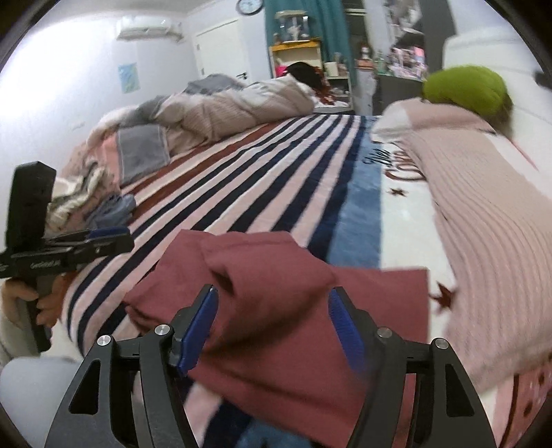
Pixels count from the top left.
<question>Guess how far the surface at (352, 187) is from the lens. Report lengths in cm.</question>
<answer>38.3</answer>
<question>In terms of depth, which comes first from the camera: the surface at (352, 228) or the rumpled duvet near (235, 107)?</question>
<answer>surface at (352, 228)</answer>
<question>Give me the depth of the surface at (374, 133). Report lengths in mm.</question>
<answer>605</answer>
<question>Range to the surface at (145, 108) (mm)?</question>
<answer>645</answer>
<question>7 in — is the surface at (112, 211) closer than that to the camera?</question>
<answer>No</answer>
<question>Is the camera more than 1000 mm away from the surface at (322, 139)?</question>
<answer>No</answer>
